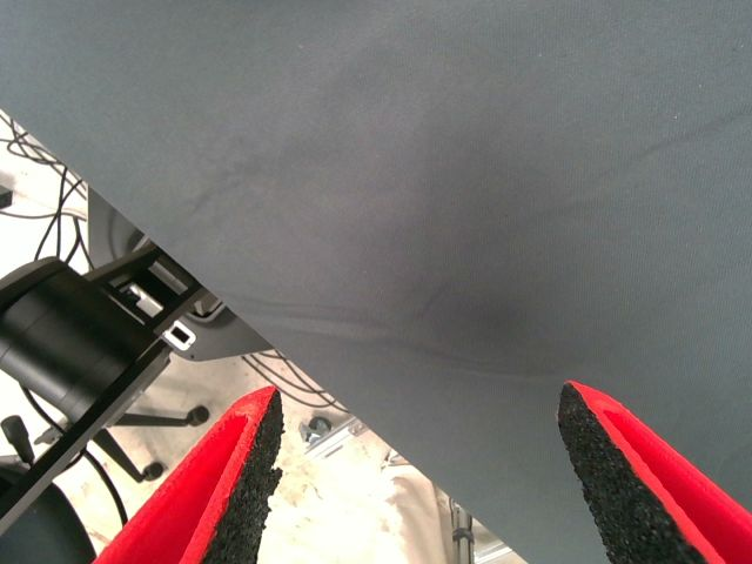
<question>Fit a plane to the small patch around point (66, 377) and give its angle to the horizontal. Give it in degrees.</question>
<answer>26</answer>
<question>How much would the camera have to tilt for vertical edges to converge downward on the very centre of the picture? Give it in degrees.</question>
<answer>26</answer>
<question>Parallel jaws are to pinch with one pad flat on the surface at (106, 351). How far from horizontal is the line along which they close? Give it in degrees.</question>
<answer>25</answer>
